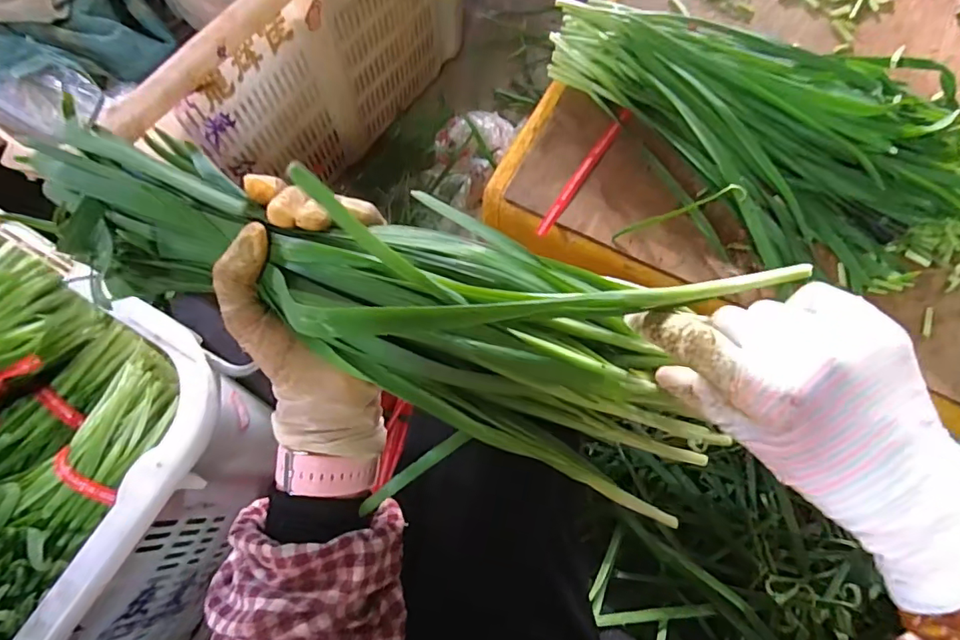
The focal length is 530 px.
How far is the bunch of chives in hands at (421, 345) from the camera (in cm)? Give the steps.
Edges: (60, 136), (797, 282)
Actual size ≈ 40.7 cm
Size in pixels = sqrt((797 - 60)^2 + (282 - 136)^2) = 751 px
Depth = focal length * actual size / size in pixels = 530 * 40.7 / 751 = 28.7 cm
